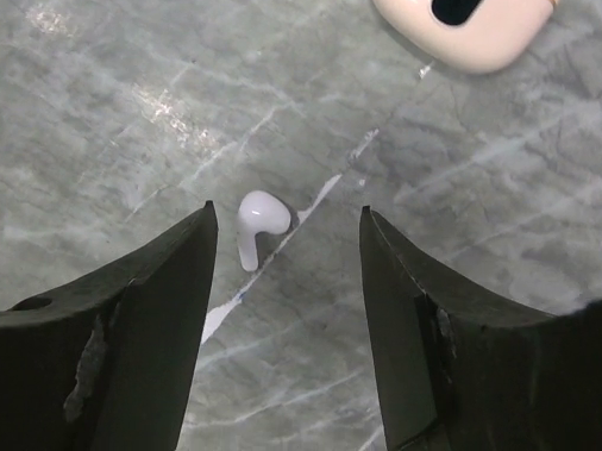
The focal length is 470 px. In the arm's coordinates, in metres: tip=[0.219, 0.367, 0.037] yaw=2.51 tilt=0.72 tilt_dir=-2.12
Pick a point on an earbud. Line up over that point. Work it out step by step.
Earbud: at (263, 213)
Spot straight below the gripper: (293, 202)
Error right in the image ≈ -0.011 m
Error up in the image ≈ -0.004 m
Image right, in the arm's axes = (cos(yaw), sin(yaw)) = (cos(2.51), sin(2.51)) = (-0.807, 0.590)
Image up, in the arm's axes = (-sin(yaw), cos(yaw)) = (-0.590, -0.807)
Move = error right * image right + error up * image up = -0.011 * (-0.807, 0.590) + (-0.004) * (-0.590, -0.807) = (0.011, -0.003) m
Target = tip + move = (0.219, 0.367) + (0.011, -0.003) = (0.230, 0.364) m
Length of the move = sqrt(0.011^2 + (-0.003)^2) = 0.011 m
Lined up already (within 0.02 m)? 0.011 < 0.02, so yes
